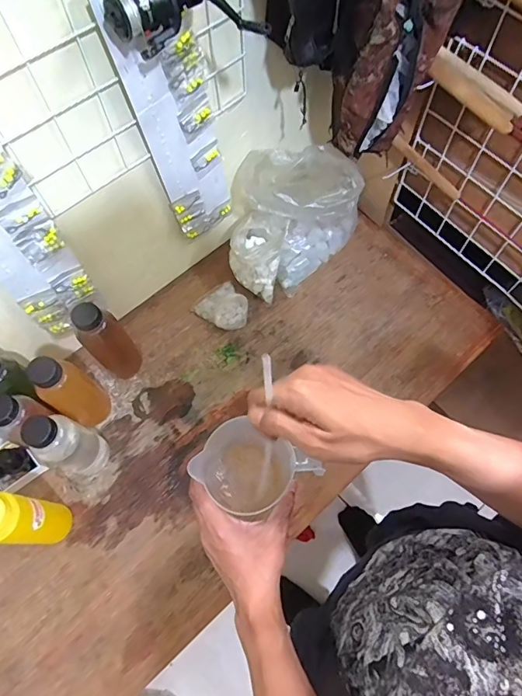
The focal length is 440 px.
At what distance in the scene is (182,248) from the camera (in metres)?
0.83

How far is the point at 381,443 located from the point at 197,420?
46.3 cm

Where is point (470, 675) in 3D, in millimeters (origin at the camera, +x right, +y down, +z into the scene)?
(125, 196, 264)

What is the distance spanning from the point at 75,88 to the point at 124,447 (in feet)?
1.70

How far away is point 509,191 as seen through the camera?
708 mm

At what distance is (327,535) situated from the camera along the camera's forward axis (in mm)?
1340

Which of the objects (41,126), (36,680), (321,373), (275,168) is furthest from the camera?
(275,168)

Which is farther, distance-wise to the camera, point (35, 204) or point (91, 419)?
point (91, 419)

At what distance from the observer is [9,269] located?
1.822 feet

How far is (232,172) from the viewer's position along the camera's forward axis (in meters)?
0.77

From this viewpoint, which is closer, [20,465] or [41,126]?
[41,126]

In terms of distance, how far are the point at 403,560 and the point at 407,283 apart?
54.4 cm

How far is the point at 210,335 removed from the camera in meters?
0.82

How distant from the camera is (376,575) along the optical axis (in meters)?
0.47

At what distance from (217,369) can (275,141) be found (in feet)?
1.38

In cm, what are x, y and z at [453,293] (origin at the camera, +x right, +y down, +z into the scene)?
(36.8, -10.5, 84.4)

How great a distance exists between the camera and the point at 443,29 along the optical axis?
0.53 m

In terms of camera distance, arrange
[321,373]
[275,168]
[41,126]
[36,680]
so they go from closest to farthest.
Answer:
1. [321,373]
2. [41,126]
3. [36,680]
4. [275,168]

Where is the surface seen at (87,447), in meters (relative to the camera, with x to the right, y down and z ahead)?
(-0.260, 0.149, 0.660)

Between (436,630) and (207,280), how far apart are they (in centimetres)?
69.7

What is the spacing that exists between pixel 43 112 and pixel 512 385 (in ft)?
3.18

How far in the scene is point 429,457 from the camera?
347 mm

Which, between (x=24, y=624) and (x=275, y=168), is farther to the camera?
(x=275, y=168)
